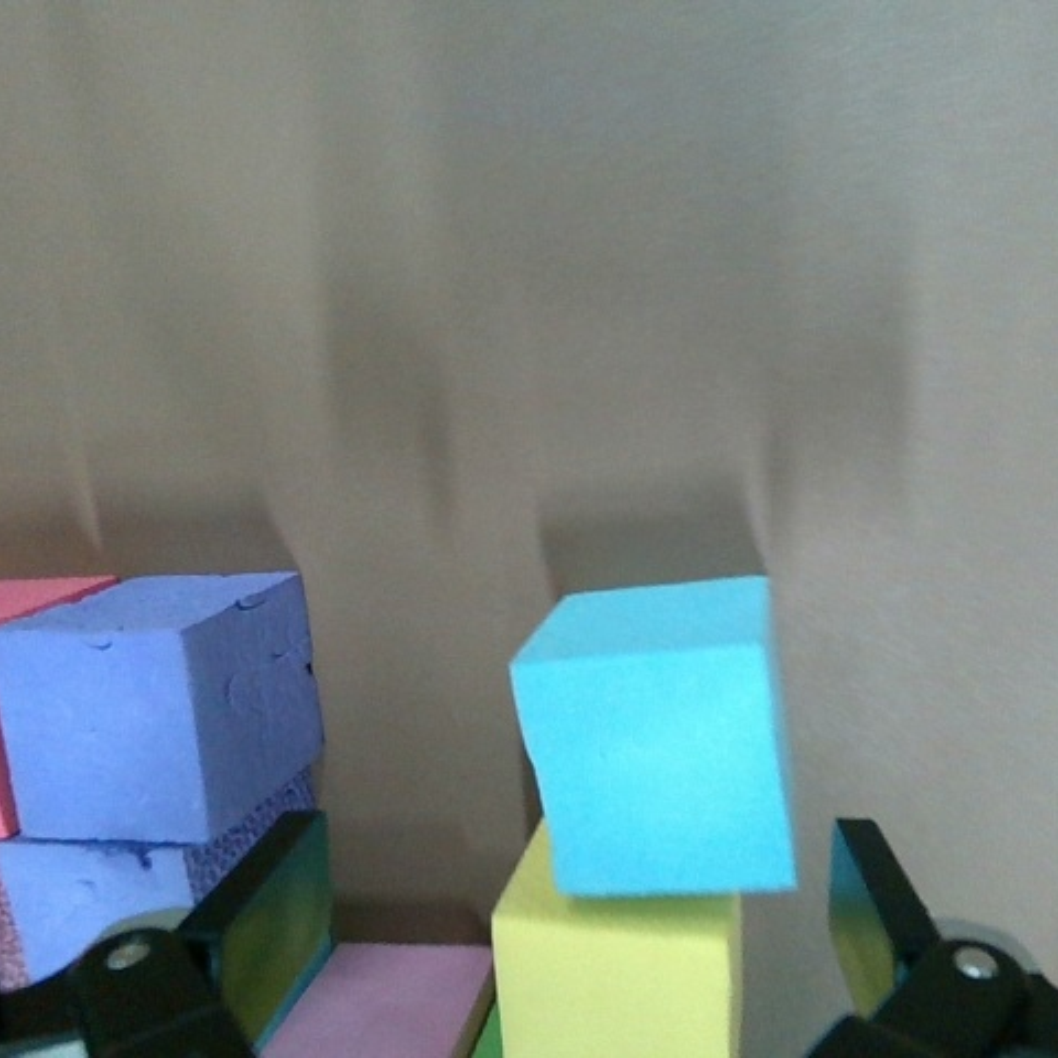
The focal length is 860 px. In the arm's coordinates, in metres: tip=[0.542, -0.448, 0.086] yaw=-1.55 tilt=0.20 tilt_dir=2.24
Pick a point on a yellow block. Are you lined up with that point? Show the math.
Yellow block: pixel (607, 979)
Where the gripper would land: (594, 826)
Gap right in the image ≈ 0.002 m
Gap up in the image ≈ -0.035 m
Image right, in the arm's axes = (cos(yaw), sin(yaw)) = (cos(-1.55), sin(-1.55)) = (0.021, -1.000)
Image up, in the arm's axes = (-sin(yaw), cos(yaw)) = (1.000, 0.021)
Move = gap right × image right + gap up × image up = 0.002 × (0.021, -1.000) + (-0.035) × (1.000, 0.021) = (-0.035, -0.003) m
Goal = tip + move = (0.542, -0.448) + (-0.035, -0.003) = (0.507, -0.451) m
Length of the move = √((-0.035)² + (-0.003)²) = 0.035 m
Lined up (within 0.02 m)? 0.035 ≥ 0.02, so no
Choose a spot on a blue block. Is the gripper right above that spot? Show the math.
Blue block: pixel (651, 710)
Where the gripper would land: (594, 826)
Gap right in the image ≈ 0.012 m
Gap up in the image ≈ 0.027 m
Image right, in the arm's axes = (cos(yaw), sin(yaw)) = (cos(-1.55), sin(-1.55)) = (0.021, -1.000)
Image up, in the arm's axes = (-sin(yaw), cos(yaw)) = (1.000, 0.021)
Move = gap right × image right + gap up × image up = 0.012 × (0.021, -1.000) + 0.027 × (1.000, 0.021) = (0.027, -0.011) m
Goal = tip + move = (0.542, -0.448) + (0.027, -0.011) = (0.569, -0.459) m
Length of the move = √(0.027² + (-0.011)²) = 0.029 m
Lined up (within 0.02 m)? 0.029 ≥ 0.02, so no
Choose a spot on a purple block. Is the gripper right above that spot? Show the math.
Purple block: pixel (386, 1001)
Where the gripper would land: (594, 826)
Gap right in the image ≈ -0.081 m
Gap up in the image ≈ -0.100 m
Image right, in the arm's axes = (cos(yaw), sin(yaw)) = (cos(-1.55), sin(-1.55)) = (0.021, -1.000)
Image up, in the arm's axes = (-sin(yaw), cos(yaw)) = (1.000, 0.021)
Move = gap right × image right + gap up × image up = -0.081 × (0.021, -1.000) + (-0.100) × (1.000, 0.021) = (-0.102, 0.079) m
Goal = tip + move = (0.542, -0.448) + (-0.102, 0.079) = (0.440, -0.369) m
Length of the move = √((-0.102)² + 0.079²) = 0.129 m
Lined up (within 0.02 m)? 0.129 ≥ 0.02, so no
